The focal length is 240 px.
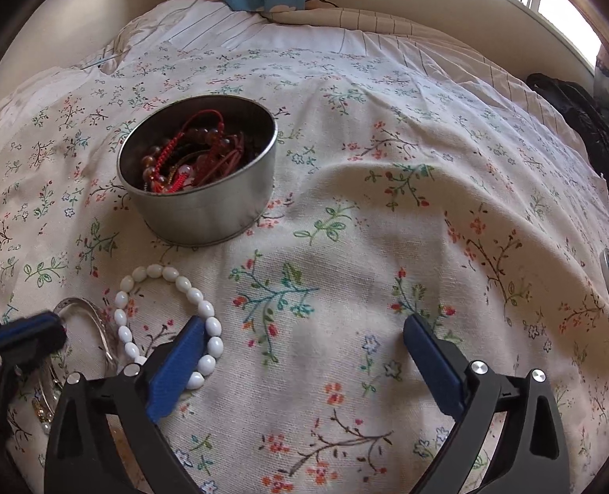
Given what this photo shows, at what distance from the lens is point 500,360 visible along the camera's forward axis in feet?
0.297

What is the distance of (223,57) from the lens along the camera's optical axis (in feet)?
1.050

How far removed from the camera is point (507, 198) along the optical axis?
0.454 feet

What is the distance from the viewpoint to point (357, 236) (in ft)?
0.441

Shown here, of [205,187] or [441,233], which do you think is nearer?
[205,187]

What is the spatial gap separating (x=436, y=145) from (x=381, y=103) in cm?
6.6

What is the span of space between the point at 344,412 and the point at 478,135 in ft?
0.936

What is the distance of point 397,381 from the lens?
9.4 centimetres

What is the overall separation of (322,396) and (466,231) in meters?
0.122

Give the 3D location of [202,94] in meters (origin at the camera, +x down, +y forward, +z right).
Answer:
(-0.166, 0.207, -0.110)

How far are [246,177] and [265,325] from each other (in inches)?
2.78

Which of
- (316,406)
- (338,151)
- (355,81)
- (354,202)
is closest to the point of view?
(316,406)

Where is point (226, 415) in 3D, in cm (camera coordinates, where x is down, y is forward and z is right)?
(7.0, 7.9, -3.3)

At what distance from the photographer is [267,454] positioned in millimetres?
69

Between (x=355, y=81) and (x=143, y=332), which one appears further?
(x=355, y=81)

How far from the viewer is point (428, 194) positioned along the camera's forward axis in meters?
0.133

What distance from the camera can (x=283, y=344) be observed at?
0.099m

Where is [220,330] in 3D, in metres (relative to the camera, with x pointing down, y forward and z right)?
(0.038, 0.101, -0.039)

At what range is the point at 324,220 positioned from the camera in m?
0.141

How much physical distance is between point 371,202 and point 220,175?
3.63 inches

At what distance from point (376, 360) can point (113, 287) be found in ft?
0.491

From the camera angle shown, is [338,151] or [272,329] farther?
[338,151]

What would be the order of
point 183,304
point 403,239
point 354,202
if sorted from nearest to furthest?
point 183,304, point 403,239, point 354,202
